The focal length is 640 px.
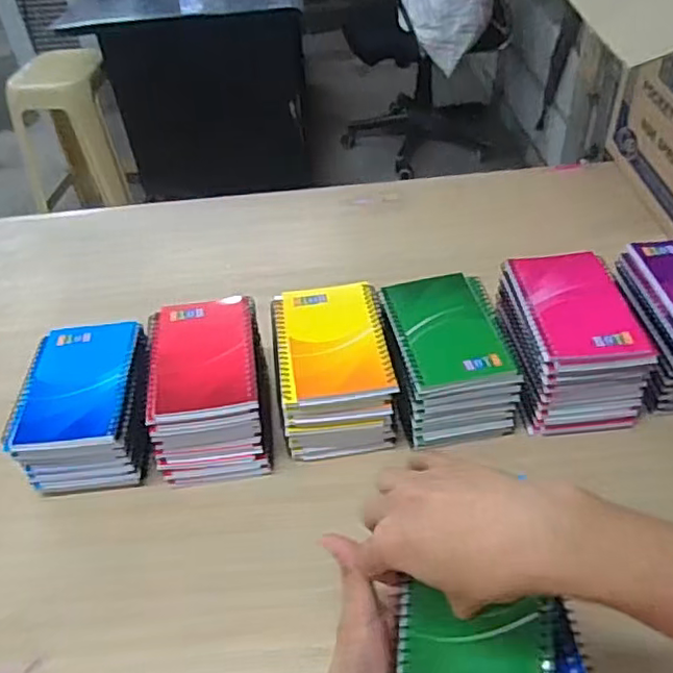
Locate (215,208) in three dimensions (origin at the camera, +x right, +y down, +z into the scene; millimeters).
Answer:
(-160, -168, 836)

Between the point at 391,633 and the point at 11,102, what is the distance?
2531 mm

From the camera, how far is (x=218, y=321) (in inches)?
22.37

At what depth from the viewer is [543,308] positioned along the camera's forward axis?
1.773 feet

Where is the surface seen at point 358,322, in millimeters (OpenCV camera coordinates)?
(20, -12, 557)

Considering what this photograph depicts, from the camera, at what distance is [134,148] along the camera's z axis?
2.48 metres

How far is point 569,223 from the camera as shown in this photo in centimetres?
84.3

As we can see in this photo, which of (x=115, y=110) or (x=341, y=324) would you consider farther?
(x=115, y=110)

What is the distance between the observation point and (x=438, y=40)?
97.60 inches

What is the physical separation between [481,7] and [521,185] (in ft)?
6.03

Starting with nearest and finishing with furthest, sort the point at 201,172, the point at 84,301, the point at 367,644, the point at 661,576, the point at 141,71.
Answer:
the point at 661,576 < the point at 367,644 < the point at 84,301 < the point at 141,71 < the point at 201,172

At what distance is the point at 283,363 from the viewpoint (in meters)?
0.53

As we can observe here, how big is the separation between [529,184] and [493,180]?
5.2 centimetres

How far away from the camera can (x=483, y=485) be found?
0.31 metres

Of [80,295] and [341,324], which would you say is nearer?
[341,324]

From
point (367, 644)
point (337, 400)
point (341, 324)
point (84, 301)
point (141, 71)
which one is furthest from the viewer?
point (141, 71)

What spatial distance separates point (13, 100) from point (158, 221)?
1919mm

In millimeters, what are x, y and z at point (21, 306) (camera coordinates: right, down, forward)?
(-392, -37, 791)

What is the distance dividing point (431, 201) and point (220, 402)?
0.52 meters

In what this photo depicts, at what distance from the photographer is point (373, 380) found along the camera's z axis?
0.51 metres

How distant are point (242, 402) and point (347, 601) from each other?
0.18m

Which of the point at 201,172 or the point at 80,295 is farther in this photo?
the point at 201,172

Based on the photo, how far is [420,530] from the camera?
1.034 ft
